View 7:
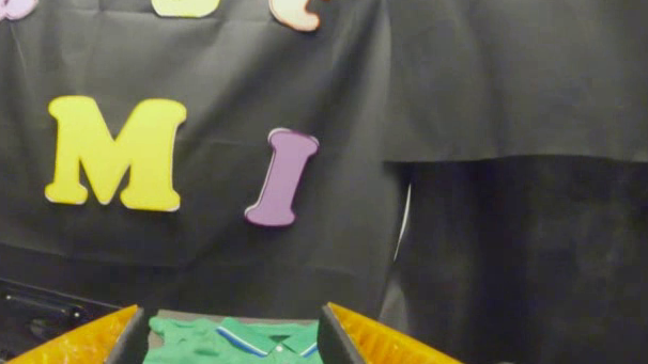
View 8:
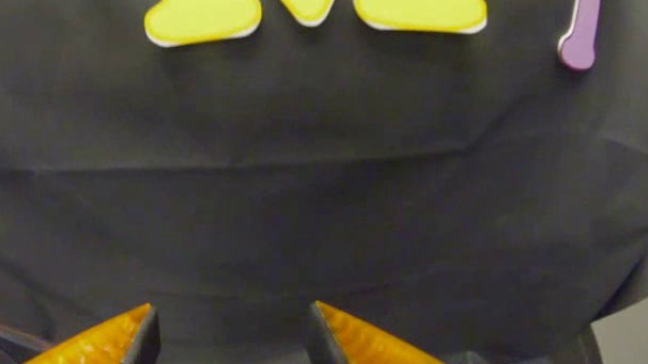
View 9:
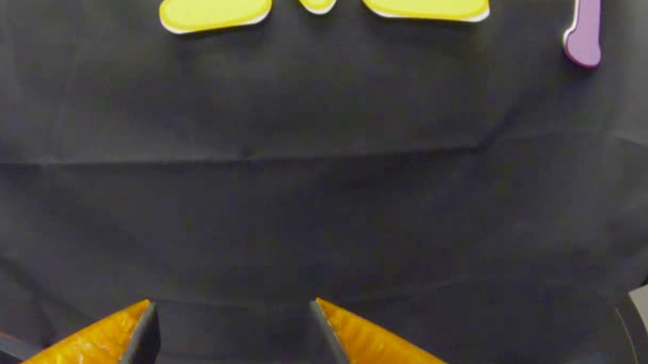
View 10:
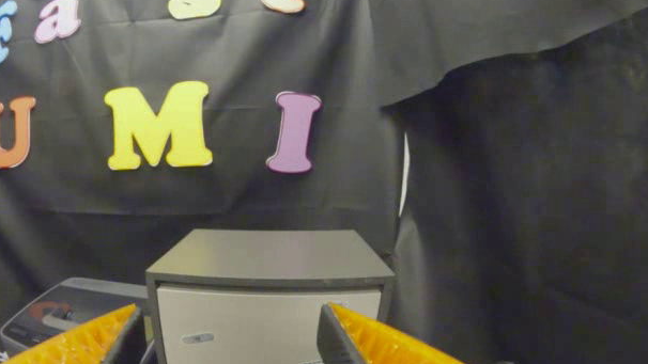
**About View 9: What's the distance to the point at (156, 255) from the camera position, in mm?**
Estimated at 432 mm.

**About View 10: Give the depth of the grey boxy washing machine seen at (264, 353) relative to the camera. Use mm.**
The camera is 458 mm from the grey boxy washing machine seen at (264, 353).

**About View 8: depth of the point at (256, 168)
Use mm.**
Approximately 381 mm.

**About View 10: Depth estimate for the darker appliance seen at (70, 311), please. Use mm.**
Around 583 mm.

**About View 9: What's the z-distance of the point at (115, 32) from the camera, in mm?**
About 286 mm from the camera.

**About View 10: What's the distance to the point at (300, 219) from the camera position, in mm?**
The point at (300, 219) sits about 1049 mm away.

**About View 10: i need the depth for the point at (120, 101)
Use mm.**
The camera is 910 mm from the point at (120, 101).

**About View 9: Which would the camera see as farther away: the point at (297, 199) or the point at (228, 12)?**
I'd go with the point at (297, 199).

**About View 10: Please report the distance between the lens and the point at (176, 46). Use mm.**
Depth: 906 mm.

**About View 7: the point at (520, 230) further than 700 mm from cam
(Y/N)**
N

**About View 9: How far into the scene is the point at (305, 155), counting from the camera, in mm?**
The point at (305, 155) sits about 377 mm away.

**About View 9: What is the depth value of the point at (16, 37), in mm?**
About 256 mm from the camera.

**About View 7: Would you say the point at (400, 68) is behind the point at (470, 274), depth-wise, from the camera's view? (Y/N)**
Y

